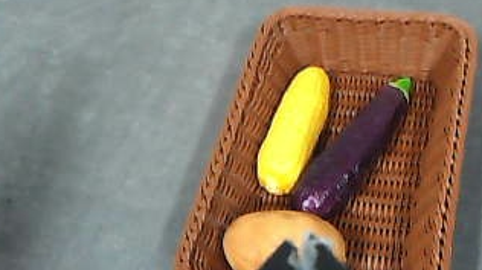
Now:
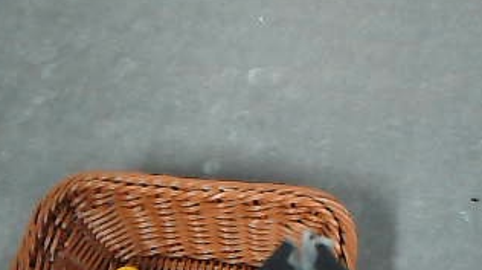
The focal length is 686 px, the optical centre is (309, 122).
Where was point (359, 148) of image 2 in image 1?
[471, 14]
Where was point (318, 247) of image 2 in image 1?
on the gripper
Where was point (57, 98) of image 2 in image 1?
out of view
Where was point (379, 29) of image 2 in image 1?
out of view
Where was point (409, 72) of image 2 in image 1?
out of view
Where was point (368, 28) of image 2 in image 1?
out of view
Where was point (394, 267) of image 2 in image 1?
out of view
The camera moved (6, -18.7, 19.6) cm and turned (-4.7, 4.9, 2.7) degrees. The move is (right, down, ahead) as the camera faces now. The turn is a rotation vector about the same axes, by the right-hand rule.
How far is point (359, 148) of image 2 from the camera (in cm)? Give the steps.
In image 1: (471, 14)
Lens distortion: small
With the camera's turn undone = (471, 14) rotated by (4.7, -4.9, -2.7) degrees = (406, -49)
Parallax in y = -49 - 148 = -197 px
Pixels from centre = -49 - 122 = -171 px
Depth = (focal length · move down - pixels from centre · move ahead) / parallax = (686 · (-18.7) - (-171) · 19.6) / (-197) = (-12828.2 - (-3351.6)) / (-197) = -9476.6 / (-197) = 48.1 cm
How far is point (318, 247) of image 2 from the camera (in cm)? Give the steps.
In image 1: it moves with the camera, so can't triangulate
Estimated depth ≈ 12.4 cm
